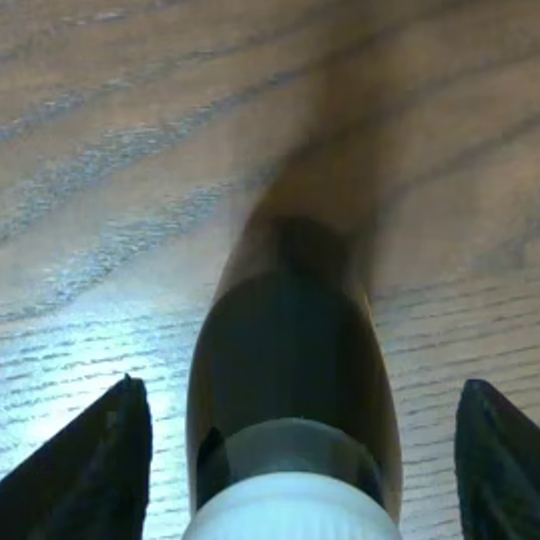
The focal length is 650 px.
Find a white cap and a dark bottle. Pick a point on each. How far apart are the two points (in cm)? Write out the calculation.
White cap: pixel (290, 514), depth: about 7.0 cm
Dark bottle: pixel (290, 384), depth: about 9.2 cm
Offset in the image plane: about 0.8 cm
Depth offset = 9.2 - 7.0 = 2.2 cm
Straight-line distance = sqrt(offset in the image plane^2 + depth offset^2) = sqrt(0.8^2 + 2.2^2) = 2.3 cm
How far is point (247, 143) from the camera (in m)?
0.16
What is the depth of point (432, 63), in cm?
15.5
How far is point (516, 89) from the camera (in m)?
0.16
